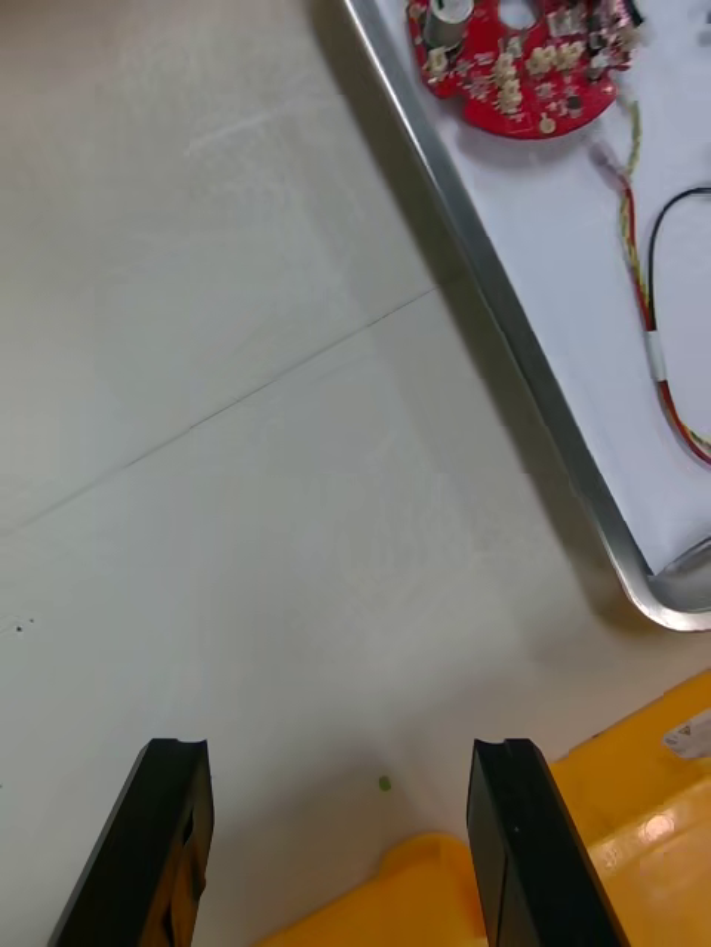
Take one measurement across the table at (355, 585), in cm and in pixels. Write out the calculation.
Physical span ≈ 37.5 cm
Opposite edges: (355, 56), (355, 885)
Span in pixels = 885 − 56 = 829 px
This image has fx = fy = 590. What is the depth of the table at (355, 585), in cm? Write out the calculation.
Distance = focal length × physical span ÷ span in pixels = 590 × 37.5 ÷ 829 = 26.7 cm
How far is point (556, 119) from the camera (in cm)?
23.1
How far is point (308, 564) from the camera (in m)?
0.258
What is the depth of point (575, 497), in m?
0.269
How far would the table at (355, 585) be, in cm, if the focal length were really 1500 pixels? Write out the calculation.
Distance = focal length × physical span ÷ span in pixels = 1500 × 37.5 ÷ 829 = 67.9 cm
